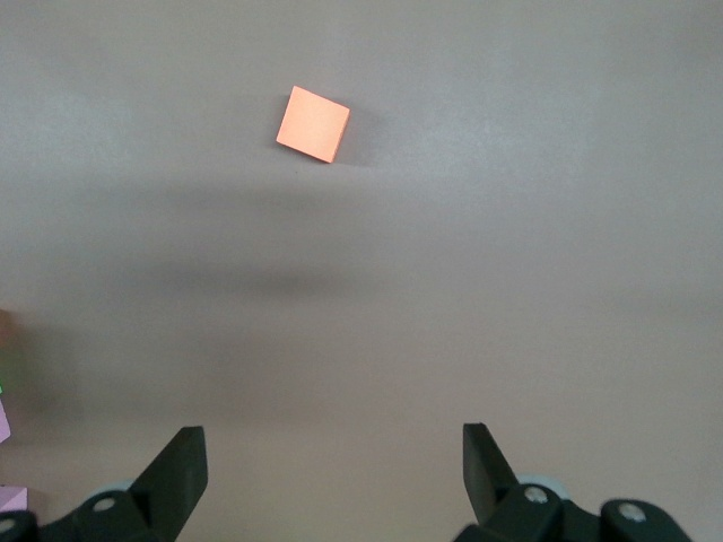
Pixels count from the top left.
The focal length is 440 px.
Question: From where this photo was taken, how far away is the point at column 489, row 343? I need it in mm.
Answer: Estimated at 572 mm.

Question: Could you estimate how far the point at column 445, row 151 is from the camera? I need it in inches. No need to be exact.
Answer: Close to 20 in.

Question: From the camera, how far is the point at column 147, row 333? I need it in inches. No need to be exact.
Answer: It's 23 in away.

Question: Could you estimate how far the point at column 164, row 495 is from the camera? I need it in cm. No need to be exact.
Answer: It's 12 cm away.

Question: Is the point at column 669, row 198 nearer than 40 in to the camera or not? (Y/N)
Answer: Y

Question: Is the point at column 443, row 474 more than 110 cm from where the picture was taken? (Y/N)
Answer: N

